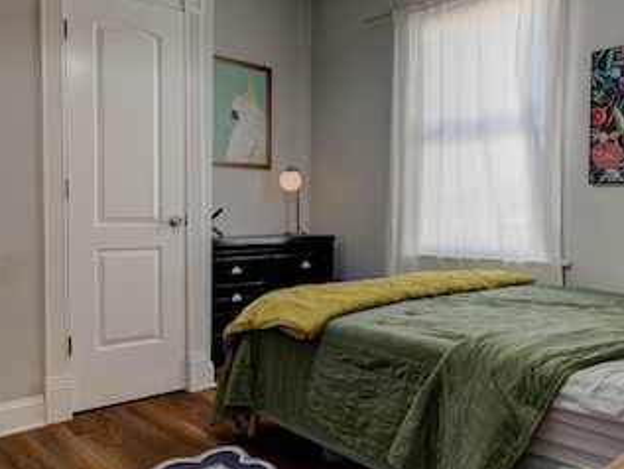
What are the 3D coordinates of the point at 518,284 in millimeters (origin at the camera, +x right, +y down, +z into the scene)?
(1099, 268, 3169)

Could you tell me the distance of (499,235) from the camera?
352 centimetres

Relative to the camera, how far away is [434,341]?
1856 mm

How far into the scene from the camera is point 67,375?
2801 mm

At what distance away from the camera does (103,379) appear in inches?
116

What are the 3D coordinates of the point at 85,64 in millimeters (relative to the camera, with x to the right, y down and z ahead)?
(-1081, -812, 2868)

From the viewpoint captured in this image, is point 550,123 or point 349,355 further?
point 550,123

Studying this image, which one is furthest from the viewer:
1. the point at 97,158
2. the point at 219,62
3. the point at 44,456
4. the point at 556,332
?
the point at 219,62

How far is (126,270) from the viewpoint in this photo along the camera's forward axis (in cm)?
303

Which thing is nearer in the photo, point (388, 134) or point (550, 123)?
point (550, 123)

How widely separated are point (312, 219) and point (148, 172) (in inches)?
75.5

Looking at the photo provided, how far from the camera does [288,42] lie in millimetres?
4638

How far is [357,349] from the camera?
204 cm

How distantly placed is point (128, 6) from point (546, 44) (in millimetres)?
2218

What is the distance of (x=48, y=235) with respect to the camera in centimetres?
274

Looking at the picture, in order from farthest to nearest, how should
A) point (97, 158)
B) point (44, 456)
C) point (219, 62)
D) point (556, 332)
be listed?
point (219, 62)
point (97, 158)
point (44, 456)
point (556, 332)

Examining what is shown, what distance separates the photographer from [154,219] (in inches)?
123

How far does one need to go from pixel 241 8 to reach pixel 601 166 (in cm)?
269

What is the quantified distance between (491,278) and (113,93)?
2120 mm

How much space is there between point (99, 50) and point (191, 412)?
5.97 feet

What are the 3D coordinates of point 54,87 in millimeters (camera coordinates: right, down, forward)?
(-1181, -670, 2748)

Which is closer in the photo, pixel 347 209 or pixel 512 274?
pixel 512 274

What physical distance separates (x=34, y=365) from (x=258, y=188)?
85.7 inches
